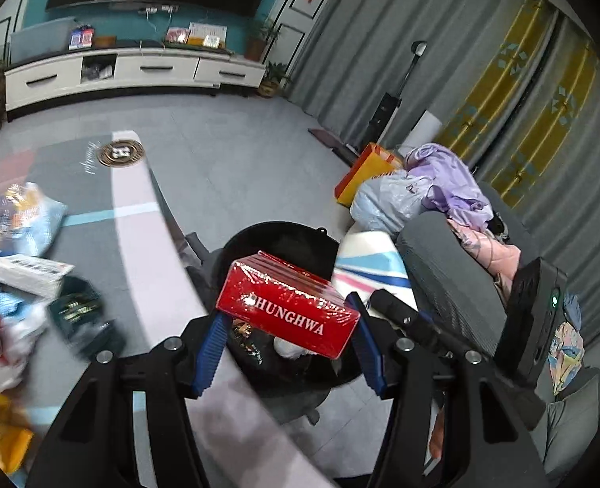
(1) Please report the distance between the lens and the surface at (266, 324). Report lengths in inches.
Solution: 3.6in
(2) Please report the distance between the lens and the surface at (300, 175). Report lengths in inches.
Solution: 52.0in
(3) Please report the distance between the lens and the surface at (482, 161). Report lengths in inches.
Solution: 49.6in
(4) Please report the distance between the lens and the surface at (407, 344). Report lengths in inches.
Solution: 3.0in
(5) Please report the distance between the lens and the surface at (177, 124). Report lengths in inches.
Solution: 45.4in
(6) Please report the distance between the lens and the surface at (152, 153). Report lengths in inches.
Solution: 36.2in
